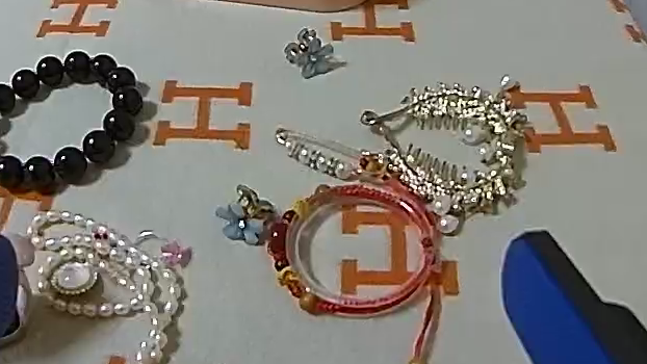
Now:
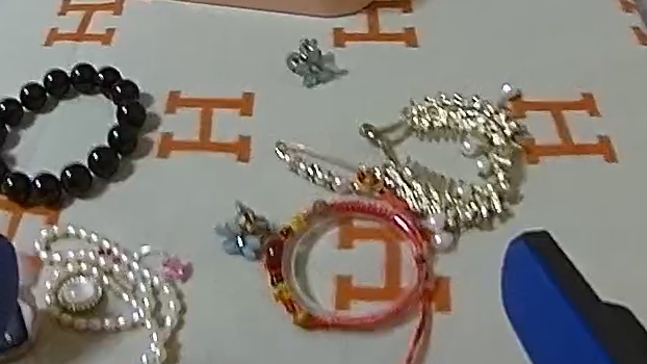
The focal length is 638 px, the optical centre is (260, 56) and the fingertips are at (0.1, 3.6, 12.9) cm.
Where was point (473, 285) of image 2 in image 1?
[479, 269]
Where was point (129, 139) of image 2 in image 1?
[125, 126]
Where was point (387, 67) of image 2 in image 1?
[384, 61]
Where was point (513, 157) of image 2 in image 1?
[515, 143]
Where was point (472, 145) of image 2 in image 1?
[474, 132]
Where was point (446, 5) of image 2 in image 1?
[442, 3]
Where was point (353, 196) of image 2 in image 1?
[356, 181]
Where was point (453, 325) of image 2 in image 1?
[460, 309]
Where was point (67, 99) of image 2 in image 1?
[60, 87]
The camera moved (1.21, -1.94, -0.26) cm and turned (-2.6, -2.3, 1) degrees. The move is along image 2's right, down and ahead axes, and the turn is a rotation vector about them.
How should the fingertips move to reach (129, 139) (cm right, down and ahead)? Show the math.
Same point in image 1: (125, 126)
Lens distortion: small
Corrected for the turn = (125, 126) rotated by (2.6, 2.3, -1) degrees = (153, 98)
Shift in y = 98 - 139 = -41 px
Pixels from centre = 98 - 56 = 42 px
Depth = (focal length × move down - pixels from centre × move ahead) / shift = (638 × (-1.94) - 42 × (-0.26)) / (-41) = (-1237.72 - (-10.92)) / (-41) = -1226.8 / (-41) = 29.9 cm
Right of the camera ≈ -6.3 cm
Down from the camera ≈ 4.0 cm
Offset = (right, down, depth) - fingertips = (-6.3, 4.0, 29.9) - (0.1, 3.6, 12.9) = (-6.4, 0.4, 17.0) cm
Between the fingers? no
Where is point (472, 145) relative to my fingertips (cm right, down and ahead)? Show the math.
Same point in image 1: (474, 132)
Lens distortion: small
Corrected for the turn = (474, 132) rotated by (2.6, 2.3, -1) degrees = (503, 100)
Shift in y = 100 - 145 = -45 px
Pixels from centre = 100 - 56 = 44 px
Depth = (focal length × move down - pixels from centre × move ahead) / shift = (638 × (-1.94) - 44 × (-0.26)) / (-45) = (-1237.72 - (-11.44)) / (-45) = -1226.28 / (-45) = 27.3 cm
Right of the camera ≈ 9.5 cm
Down from the camera ≈ 4.0 cm
Offset = (right, down, depth) - fingertips = (9.5, 4.0, 27.3) - (0.1, 3.6, 12.9) = (9.4, 0.4, 14.4) cm
Between the fingers? no
